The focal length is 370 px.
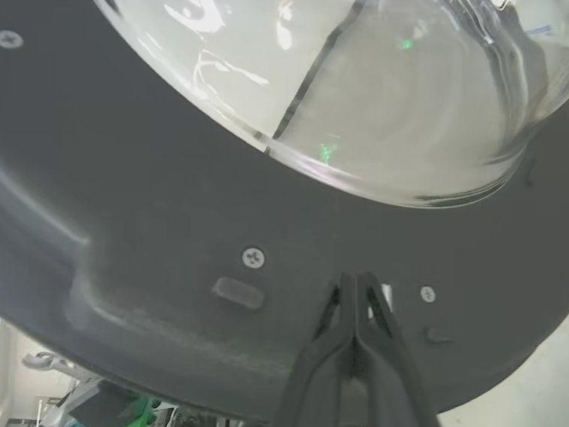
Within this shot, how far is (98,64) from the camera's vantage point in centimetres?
13.2

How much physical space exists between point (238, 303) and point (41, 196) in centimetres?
5.8

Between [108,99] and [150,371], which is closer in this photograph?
[150,371]

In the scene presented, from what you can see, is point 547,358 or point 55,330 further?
point 547,358

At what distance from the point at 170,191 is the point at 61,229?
1.16 inches

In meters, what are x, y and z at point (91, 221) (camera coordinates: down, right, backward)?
(0.002, -0.051, -0.107)

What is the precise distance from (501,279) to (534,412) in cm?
47.8

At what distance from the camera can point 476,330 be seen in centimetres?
13.2

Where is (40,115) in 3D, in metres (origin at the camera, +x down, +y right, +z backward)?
(-0.028, -0.070, -0.118)

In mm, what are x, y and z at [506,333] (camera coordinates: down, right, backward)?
(48, 88, -139)

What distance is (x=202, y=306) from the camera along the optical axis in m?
0.105

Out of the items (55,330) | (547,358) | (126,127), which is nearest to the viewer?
(55,330)

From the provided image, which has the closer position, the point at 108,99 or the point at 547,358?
the point at 108,99

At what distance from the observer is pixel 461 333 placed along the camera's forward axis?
0.129 m

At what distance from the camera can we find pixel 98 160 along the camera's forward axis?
116mm

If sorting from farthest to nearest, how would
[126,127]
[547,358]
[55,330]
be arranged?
[547,358], [126,127], [55,330]

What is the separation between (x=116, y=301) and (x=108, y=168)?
40 millimetres

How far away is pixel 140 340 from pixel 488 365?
118mm

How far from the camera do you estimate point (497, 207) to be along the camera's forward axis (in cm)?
16.6

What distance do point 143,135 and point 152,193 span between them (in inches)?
0.81

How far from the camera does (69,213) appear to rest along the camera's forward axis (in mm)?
107

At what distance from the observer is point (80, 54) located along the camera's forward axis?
0.132 meters

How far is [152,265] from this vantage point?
0.349 ft
